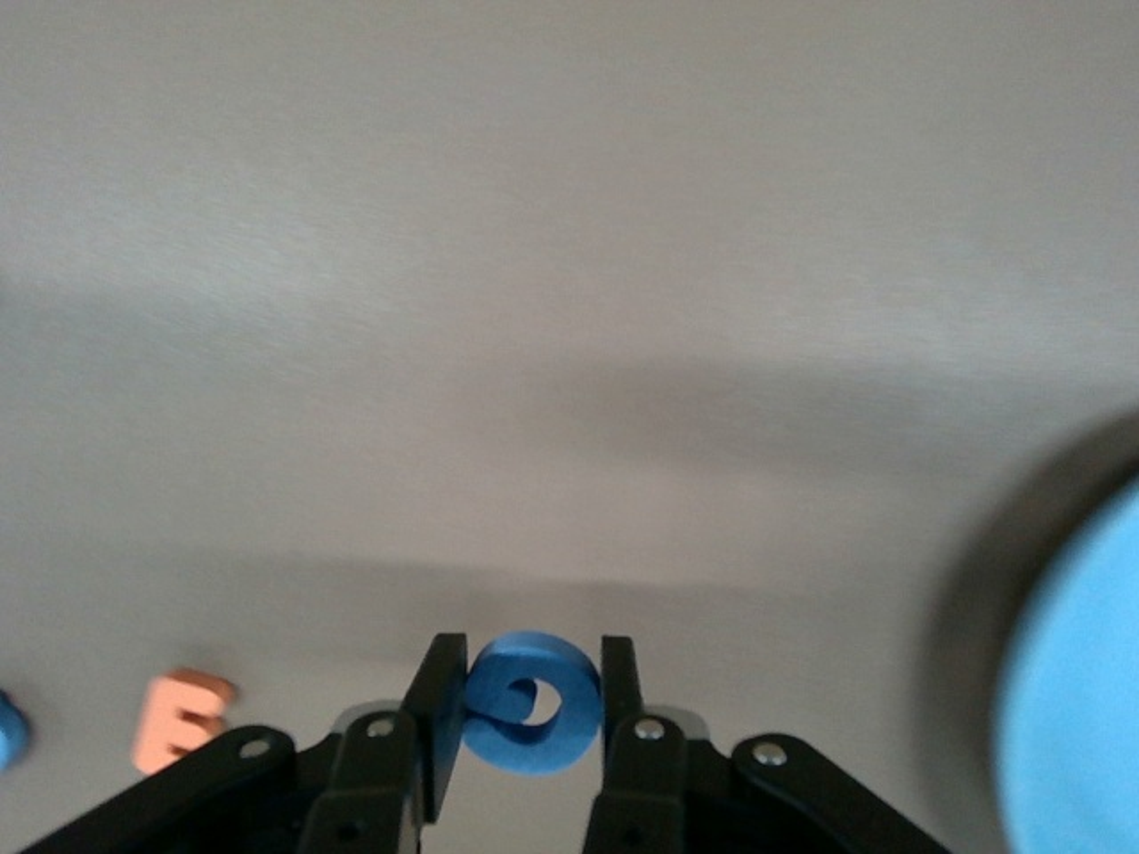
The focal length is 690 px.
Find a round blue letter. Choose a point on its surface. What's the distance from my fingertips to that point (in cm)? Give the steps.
Where the fingertips would meet: pixel (531, 695), depth ≈ 16.4 cm
Round blue letter: pixel (527, 707), depth ≈ 15.0 cm
Ahead = object depth − fingertip depth = 15.0 − 16.4 = -1.4 cm
Right of the fingertips ≈ 0.0 cm
Down from the fingertips ≈ -0.3 cm
Total distance = √(ahead² + right² + down²) = √((-1.4)² + 0.0² + (-0.3)²) = 1.4 cm
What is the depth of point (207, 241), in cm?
19.3
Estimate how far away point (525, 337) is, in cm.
20.0
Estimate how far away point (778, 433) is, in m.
0.207
